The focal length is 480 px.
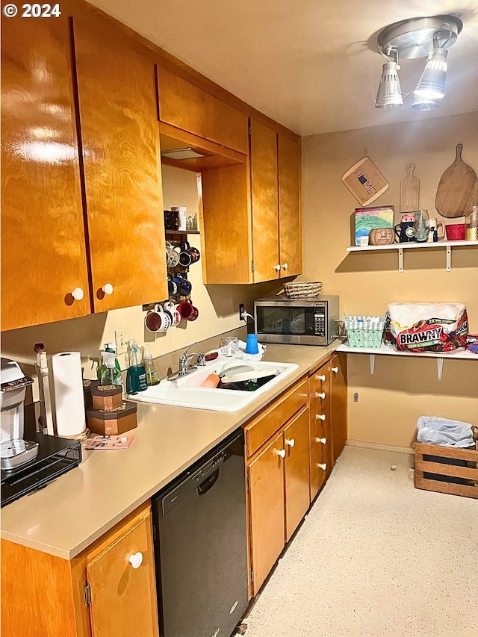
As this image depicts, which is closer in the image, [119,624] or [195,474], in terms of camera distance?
[119,624]

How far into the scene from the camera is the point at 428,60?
188 centimetres

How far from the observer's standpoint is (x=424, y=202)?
3186 mm

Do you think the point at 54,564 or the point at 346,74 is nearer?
the point at 54,564

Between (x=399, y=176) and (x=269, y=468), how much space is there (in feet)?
7.15

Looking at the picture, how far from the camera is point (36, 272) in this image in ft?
4.42

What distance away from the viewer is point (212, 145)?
2.30 meters

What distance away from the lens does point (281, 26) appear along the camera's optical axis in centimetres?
172

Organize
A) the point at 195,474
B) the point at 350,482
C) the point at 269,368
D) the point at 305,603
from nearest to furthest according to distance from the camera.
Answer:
1. the point at 195,474
2. the point at 305,603
3. the point at 269,368
4. the point at 350,482

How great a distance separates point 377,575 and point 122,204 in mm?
2017

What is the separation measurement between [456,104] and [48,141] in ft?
7.99

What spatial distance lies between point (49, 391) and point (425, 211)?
2602 millimetres

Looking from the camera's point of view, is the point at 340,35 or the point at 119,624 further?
the point at 340,35

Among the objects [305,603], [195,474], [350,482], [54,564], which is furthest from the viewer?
[350,482]

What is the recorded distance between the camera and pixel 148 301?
1841 mm

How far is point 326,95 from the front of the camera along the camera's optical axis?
254cm

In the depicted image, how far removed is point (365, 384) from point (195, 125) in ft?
7.44

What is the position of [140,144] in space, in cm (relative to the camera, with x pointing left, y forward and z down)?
(36, 176, -64)

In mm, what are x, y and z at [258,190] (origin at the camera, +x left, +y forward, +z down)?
(-111, 2785, -748)

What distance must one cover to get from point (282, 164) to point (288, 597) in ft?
8.11

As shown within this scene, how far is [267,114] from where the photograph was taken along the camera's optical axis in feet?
9.32

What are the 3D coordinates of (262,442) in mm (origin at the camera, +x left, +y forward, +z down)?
(-101, 2051, 532)

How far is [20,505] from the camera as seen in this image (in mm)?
1257
